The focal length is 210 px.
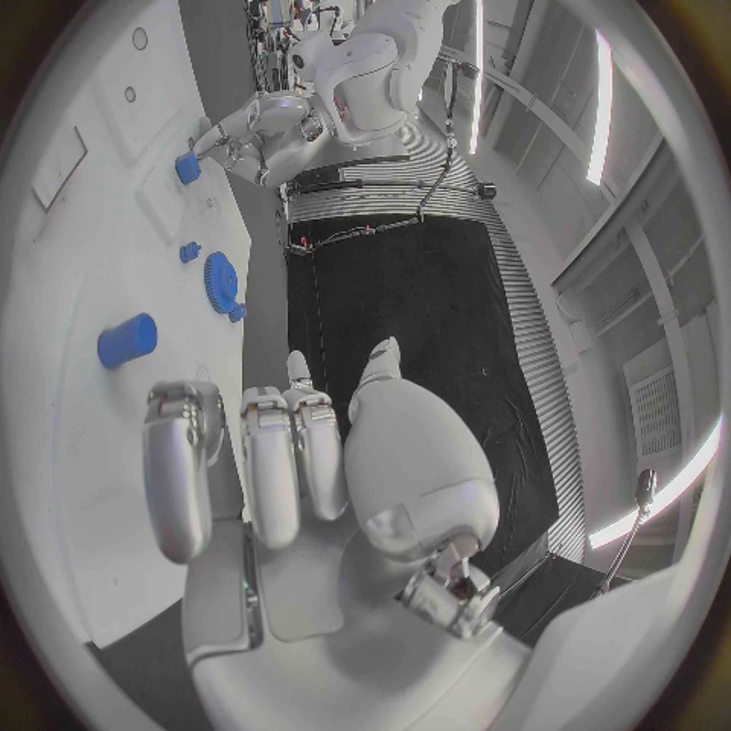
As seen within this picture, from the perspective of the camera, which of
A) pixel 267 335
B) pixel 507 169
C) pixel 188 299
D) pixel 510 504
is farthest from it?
pixel 507 169

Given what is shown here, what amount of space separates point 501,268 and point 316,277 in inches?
56.69

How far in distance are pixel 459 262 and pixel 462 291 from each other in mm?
177

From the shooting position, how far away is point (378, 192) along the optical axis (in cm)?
113.7

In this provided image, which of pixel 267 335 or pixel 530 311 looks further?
pixel 530 311

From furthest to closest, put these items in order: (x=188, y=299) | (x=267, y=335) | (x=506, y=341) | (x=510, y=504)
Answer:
(x=506, y=341), (x=510, y=504), (x=267, y=335), (x=188, y=299)

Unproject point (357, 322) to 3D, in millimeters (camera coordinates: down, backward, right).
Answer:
(-182, -1074, -6)

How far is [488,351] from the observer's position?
1135 millimetres

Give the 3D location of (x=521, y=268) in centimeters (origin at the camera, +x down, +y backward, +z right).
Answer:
(-68.7, -140.7, 145.2)

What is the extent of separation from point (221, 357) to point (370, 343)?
866 mm

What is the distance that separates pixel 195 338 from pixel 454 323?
4.023ft

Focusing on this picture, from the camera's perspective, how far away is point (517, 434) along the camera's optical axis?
1008 millimetres

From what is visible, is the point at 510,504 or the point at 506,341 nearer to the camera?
the point at 510,504

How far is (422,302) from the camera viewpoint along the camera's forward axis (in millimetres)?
1129

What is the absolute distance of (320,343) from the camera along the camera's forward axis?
104.0cm

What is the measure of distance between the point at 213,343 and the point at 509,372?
1.48 m

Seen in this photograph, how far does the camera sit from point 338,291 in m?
1.09

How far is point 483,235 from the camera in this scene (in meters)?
1.30

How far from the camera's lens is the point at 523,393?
3.597 ft

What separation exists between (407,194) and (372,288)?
2.049ft

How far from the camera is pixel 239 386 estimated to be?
0.864 ft

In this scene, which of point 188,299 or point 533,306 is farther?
point 533,306

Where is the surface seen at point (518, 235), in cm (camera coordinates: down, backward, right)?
(-106.7, -156.1, 164.2)
